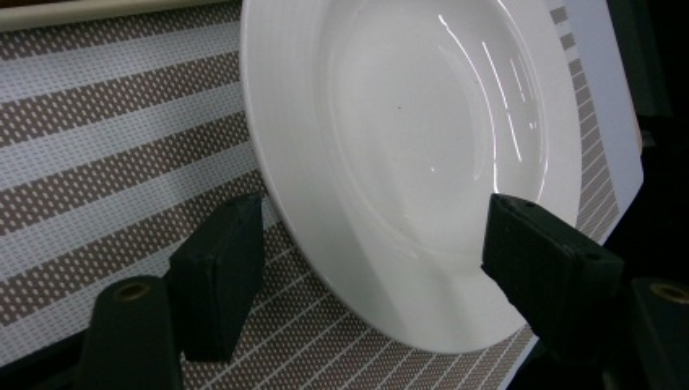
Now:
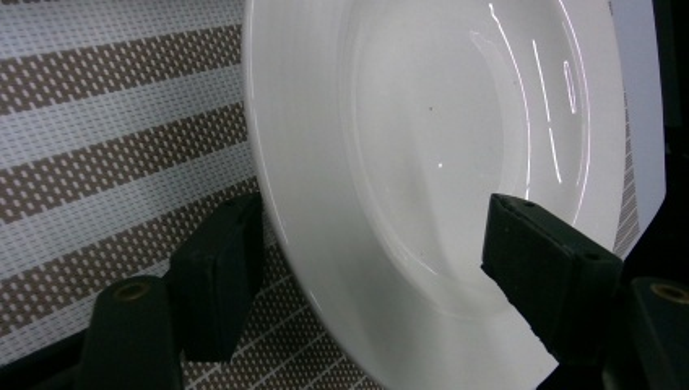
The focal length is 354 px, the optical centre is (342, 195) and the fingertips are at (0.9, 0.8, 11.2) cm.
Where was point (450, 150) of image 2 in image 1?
[421, 141]
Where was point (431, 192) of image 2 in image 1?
[407, 177]
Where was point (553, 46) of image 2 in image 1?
[500, 45]
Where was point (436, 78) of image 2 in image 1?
[402, 82]
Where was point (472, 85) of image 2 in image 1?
[434, 85]
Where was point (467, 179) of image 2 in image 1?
[438, 165]
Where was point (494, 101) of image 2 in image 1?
[456, 98]
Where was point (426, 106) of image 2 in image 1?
[395, 106]
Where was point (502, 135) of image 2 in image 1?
[468, 127]
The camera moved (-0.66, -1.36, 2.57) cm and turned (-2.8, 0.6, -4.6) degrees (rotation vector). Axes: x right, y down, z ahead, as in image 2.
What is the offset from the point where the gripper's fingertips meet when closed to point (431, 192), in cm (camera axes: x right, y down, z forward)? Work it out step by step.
In image 1: (407, 177)
Lens distortion: small
With the camera's turn undone = (407, 177) rotated by (2.8, -0.6, 4.6) degrees = (405, 165)
Shift in y = 165 - 192 = -27 px
Pixels from centre = 165 - 195 = -30 px
Depth = (focal length × move down - pixels from centre × move ahead) / shift = (354 × (-1.36) - (-30) × 2.57) / (-27) = (-481.44 - (-77.1)) / (-27) = -404.34 / (-27) = 15.0 cm
Right of the camera = (x - centre x) × depth / focal length = (431 - 342) × 15.0 / 354 = 3.8 cm
Down from the camera = (y - centre y) × depth / focal length = (192 - 195) × 15.0 / 354 = -0.1 cm
From the fingertips = (right, down, depth) - fingertips = (3.8, -0.1, 15.0) - (0.9, 0.8, 11.2) = (2.9, -0.9, 3.8) cm
If I closed now, would that point be between the fingertips? no
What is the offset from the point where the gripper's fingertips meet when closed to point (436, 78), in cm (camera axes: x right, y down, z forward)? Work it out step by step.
In image 1: (402, 82)
Lens distortion: small
With the camera's turn undone = (402, 82) rotated by (2.8, -0.6, 4.6) degrees = (409, 68)
Shift in x = 409 - 436 = -27 px
Pixels from centre = 409 - 342 = 67 px
Depth = (focal length × move right - pixels from centre × move ahead) / shift = (354 × (-0.66) - 67 × 2.57) / (-27) = (-233.64 - 172.19) / (-27) = -405.83 / (-27) = 15.0 cm
Right of the camera = (x - centre x) × depth / focal length = (436 - 342) × 15.0 / 354 = 4.0 cm
Down from the camera = (y - centre y) × depth / focal length = (78 - 195) × 15.0 / 354 = -5.0 cm
From the fingertips = (right, down, depth) - fingertips = (4.0, -5.0, 15.0) - (0.9, 0.8, 11.2) = (3.1, -5.8, 3.8) cm
If I closed now, would that point be between the fingertips? no
